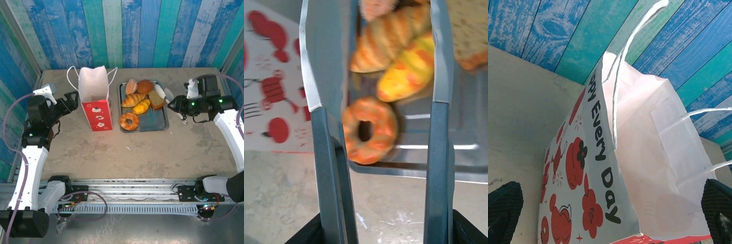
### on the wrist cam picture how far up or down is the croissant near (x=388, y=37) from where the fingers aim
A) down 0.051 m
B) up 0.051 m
B) up 0.051 m

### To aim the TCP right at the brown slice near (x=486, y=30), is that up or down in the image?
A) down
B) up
B) up

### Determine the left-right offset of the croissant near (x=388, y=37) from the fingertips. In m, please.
left 0.001 m

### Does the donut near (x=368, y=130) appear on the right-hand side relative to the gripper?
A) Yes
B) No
B) No

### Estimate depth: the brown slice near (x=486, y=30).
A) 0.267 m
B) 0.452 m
A) 0.267 m

